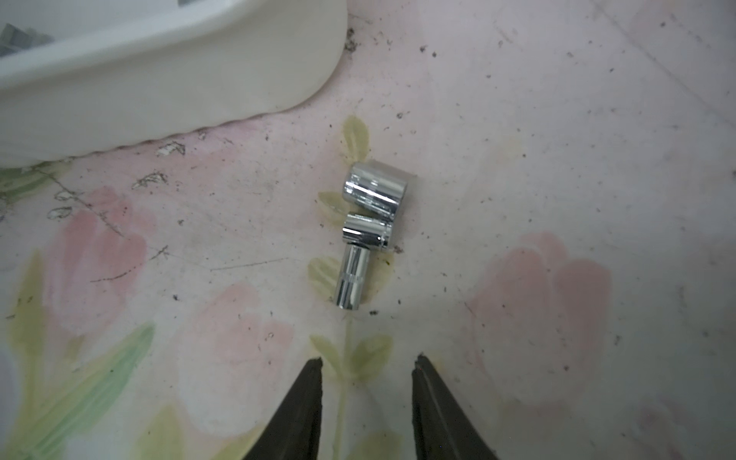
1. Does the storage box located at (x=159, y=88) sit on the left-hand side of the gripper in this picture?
yes
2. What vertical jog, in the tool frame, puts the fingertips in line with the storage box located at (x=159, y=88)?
8.8 centimeters up
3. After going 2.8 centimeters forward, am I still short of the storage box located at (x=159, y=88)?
yes
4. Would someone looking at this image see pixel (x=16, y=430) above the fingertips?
no
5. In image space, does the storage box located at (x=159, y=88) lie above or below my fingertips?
above
